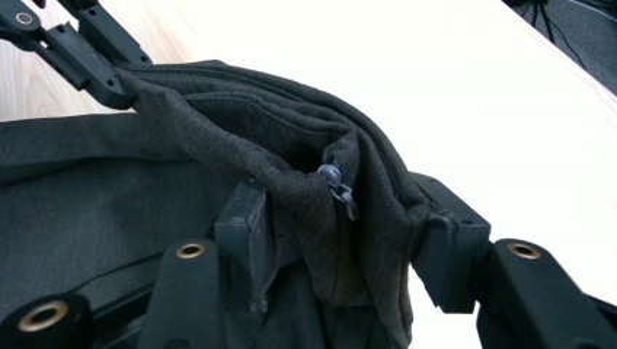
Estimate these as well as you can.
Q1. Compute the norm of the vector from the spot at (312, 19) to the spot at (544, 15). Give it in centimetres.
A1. I get 172.0 centimetres.

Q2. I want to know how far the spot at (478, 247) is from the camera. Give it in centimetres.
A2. Around 7.0 centimetres.

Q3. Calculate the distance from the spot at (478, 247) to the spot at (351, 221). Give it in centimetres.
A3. It comes to 3.8 centimetres.

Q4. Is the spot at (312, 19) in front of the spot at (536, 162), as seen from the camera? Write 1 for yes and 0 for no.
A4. 0

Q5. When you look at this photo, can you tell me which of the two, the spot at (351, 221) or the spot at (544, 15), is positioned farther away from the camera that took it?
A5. The spot at (544, 15), I'd say.

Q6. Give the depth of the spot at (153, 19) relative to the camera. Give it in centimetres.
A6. About 33.8 centimetres.

